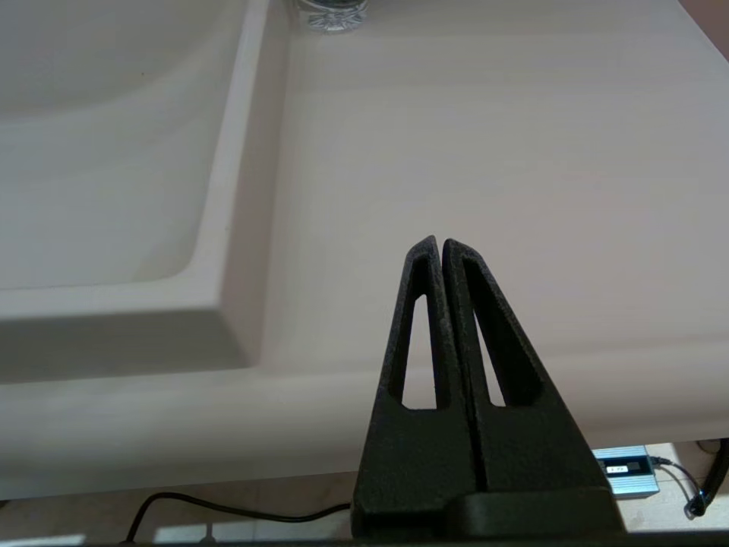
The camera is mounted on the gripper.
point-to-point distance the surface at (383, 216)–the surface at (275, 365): 11.4 cm
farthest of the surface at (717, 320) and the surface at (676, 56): the surface at (676, 56)
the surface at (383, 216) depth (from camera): 30.5 cm
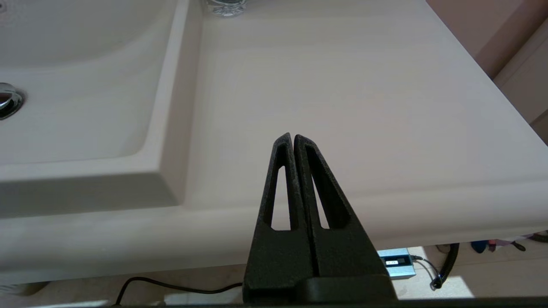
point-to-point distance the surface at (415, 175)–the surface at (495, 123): 12.8 cm
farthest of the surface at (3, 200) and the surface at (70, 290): the surface at (70, 290)
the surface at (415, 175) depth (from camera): 26.2 cm
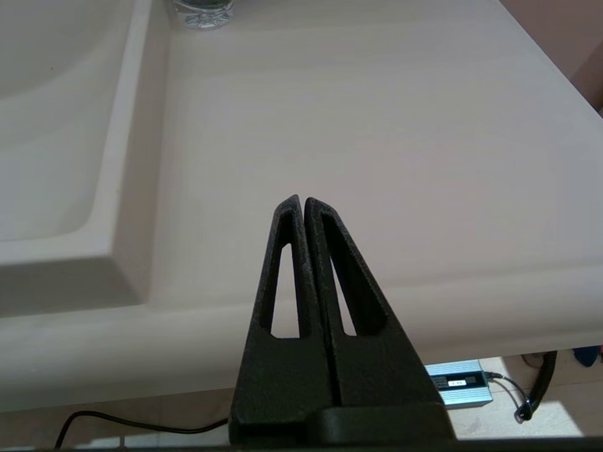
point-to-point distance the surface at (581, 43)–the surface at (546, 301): 54.7 cm
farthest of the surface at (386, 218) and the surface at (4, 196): the surface at (4, 196)
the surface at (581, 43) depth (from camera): 61.4 cm
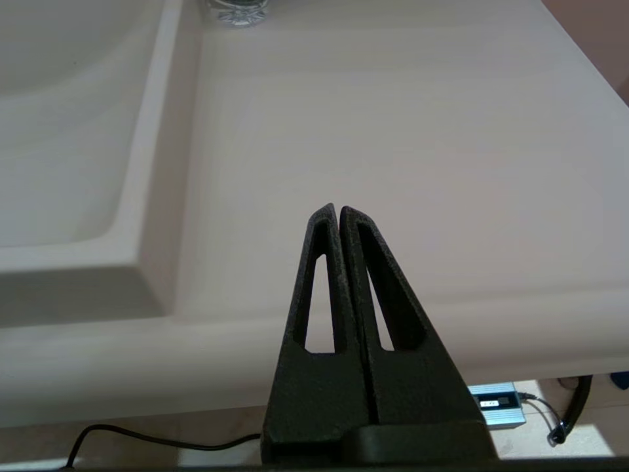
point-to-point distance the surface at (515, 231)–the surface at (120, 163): 30.2 cm
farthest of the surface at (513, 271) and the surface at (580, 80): the surface at (580, 80)
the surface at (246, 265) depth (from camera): 26.3 cm
